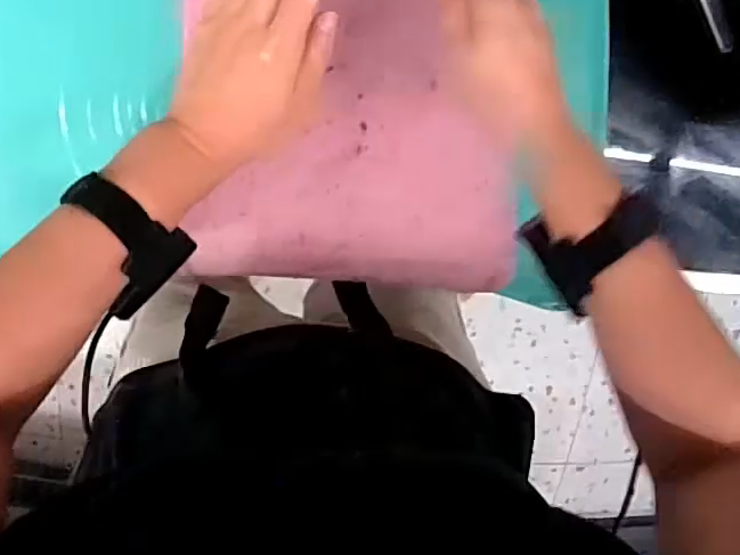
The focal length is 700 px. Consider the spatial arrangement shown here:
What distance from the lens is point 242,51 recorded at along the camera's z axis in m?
0.37

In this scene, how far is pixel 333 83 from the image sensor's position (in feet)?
1.68

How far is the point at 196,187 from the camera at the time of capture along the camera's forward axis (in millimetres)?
393

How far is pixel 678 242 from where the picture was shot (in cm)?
58.7

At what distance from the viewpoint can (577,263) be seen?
0.39 m

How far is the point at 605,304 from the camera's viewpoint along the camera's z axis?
37.9 cm

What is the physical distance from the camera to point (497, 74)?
38.2cm

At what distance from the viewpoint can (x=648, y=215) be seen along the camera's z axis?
382 millimetres

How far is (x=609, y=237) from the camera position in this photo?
0.38 metres
